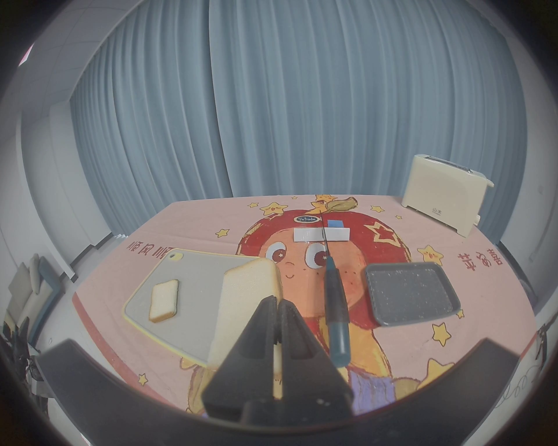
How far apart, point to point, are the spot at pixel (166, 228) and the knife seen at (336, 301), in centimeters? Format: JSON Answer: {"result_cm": 51.5}
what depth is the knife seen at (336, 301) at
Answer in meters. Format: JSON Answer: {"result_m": 0.140}
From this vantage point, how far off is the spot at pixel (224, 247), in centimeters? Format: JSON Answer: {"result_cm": 32.3}
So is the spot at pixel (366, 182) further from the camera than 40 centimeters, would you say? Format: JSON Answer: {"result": true}
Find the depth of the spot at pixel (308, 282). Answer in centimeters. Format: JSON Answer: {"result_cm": 22.9}
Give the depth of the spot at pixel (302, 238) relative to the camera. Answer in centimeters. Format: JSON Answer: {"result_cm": 30.9}
